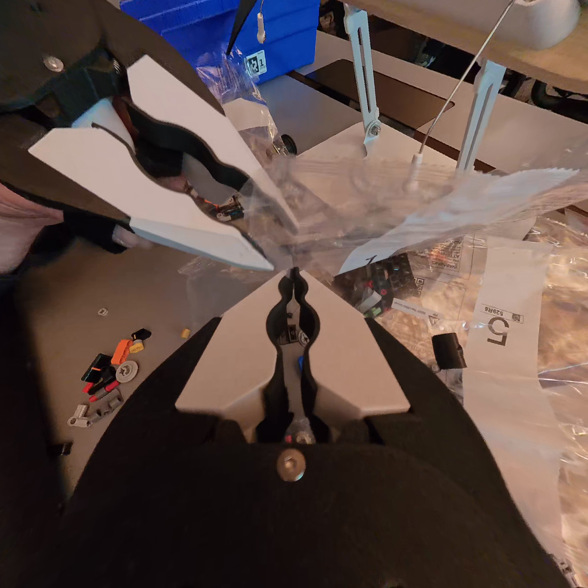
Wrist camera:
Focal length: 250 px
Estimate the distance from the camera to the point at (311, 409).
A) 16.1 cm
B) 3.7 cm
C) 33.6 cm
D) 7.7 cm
D
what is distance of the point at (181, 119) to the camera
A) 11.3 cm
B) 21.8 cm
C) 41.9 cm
A
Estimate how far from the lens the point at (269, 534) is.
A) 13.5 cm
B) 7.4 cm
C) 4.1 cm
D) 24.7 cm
C
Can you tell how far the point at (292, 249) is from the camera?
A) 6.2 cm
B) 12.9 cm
B
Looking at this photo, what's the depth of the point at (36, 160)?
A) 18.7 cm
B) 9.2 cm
B
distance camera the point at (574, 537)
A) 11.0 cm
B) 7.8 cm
A
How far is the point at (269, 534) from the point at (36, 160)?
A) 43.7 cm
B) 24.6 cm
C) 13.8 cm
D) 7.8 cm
C
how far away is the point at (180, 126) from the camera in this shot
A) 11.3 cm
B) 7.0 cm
A
